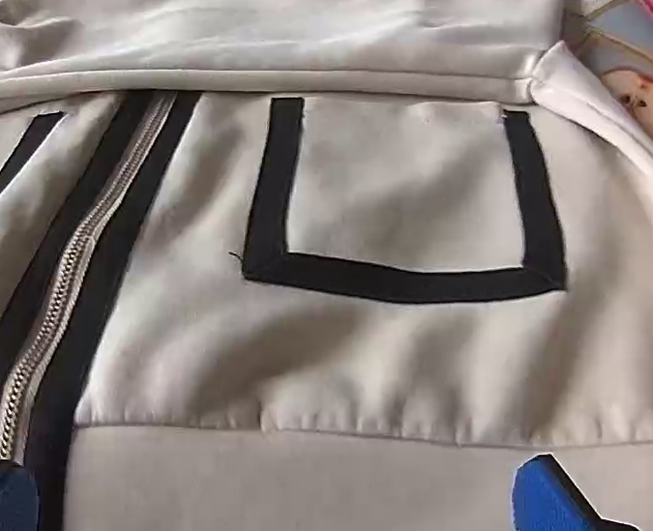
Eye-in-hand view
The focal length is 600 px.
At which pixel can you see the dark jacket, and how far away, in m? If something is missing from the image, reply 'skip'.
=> skip
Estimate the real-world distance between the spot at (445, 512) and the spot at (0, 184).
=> 0.230 m
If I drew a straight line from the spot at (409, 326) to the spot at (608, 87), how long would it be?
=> 0.201 m
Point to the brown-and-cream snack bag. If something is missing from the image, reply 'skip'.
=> skip
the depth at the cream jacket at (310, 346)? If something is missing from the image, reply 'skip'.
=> 0.182 m
